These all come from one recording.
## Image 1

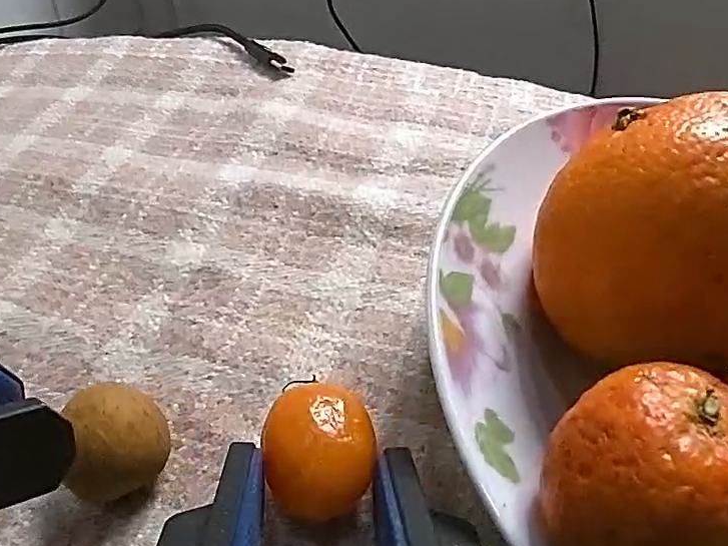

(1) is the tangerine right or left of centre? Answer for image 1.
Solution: Right.
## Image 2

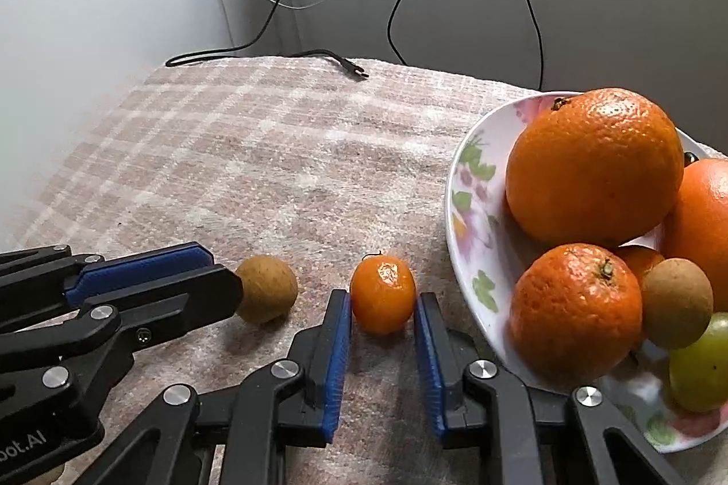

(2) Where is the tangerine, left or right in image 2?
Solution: Right.
